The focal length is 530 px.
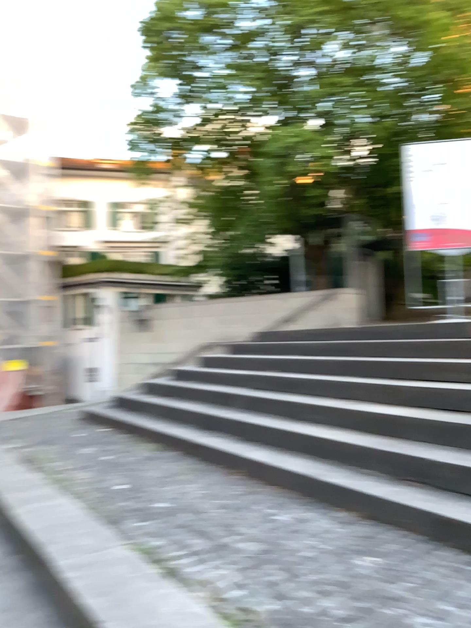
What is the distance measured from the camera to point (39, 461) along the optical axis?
171 inches

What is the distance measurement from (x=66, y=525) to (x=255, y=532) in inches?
42.0

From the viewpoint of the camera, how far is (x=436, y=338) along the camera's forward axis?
15.6 feet

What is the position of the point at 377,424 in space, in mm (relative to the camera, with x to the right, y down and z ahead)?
(994, 813, 3648)

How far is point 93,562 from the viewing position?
92.1 inches

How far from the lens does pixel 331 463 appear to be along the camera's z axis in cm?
338

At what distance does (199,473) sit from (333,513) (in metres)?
1.19

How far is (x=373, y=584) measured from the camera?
201 cm

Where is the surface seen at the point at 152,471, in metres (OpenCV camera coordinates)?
(-0.60, 1.19, 3.83)

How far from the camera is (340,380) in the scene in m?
4.76

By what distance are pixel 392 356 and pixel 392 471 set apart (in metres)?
1.91

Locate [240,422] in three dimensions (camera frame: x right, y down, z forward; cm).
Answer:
(5, 103, 470)

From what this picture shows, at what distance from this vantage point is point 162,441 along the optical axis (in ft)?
16.0

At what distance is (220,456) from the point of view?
164 inches

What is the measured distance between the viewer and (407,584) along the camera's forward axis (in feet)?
6.56

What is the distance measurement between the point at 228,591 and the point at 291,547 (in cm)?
47
